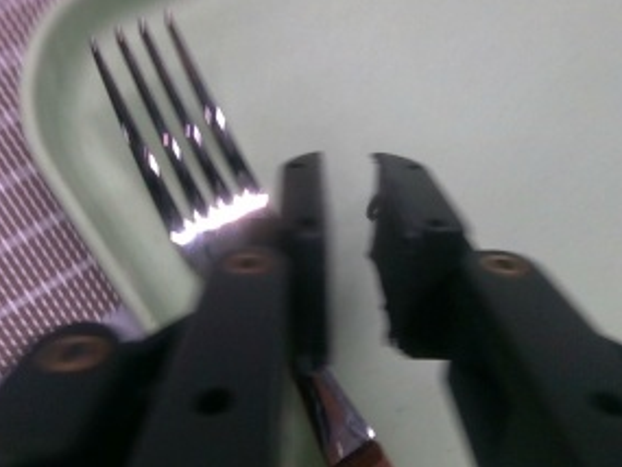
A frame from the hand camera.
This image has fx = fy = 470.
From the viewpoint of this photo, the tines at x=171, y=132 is 11.4 cm away.
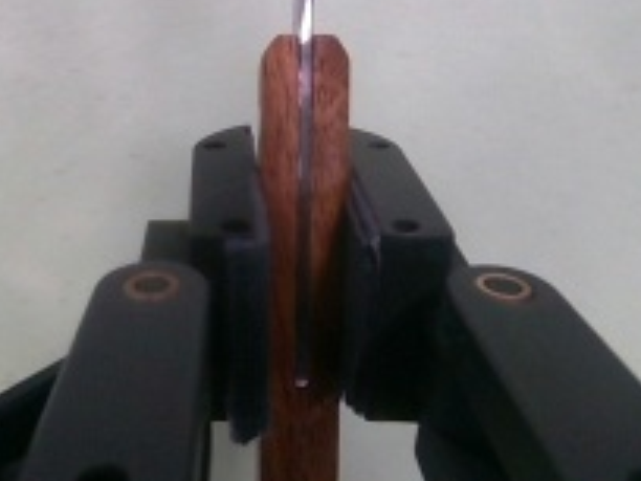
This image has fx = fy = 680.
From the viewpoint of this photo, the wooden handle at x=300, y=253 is 8.4 cm away.
